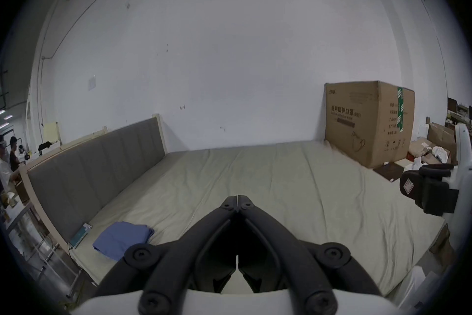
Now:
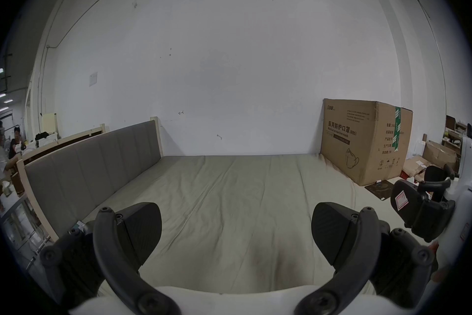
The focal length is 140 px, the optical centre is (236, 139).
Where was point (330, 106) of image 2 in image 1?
[332, 90]
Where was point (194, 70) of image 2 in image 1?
[192, 63]
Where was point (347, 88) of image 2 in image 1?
[348, 72]
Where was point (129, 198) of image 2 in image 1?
[135, 196]
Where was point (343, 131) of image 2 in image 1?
[346, 114]
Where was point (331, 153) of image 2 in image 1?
[336, 137]
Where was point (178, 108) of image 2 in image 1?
[179, 103]
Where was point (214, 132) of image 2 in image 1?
[217, 124]
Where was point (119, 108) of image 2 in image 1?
[120, 108]
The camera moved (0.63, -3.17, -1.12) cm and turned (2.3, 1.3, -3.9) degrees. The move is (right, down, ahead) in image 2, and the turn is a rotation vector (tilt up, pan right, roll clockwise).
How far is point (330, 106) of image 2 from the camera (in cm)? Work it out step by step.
Match in image 1: (332, 90)
Lens distortion: too large to triangulate
Estimated depth: about 96.0 cm
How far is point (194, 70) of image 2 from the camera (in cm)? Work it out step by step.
Match in image 1: (192, 63)
Lens distortion: too large to triangulate
Estimated depth: about 106.6 cm
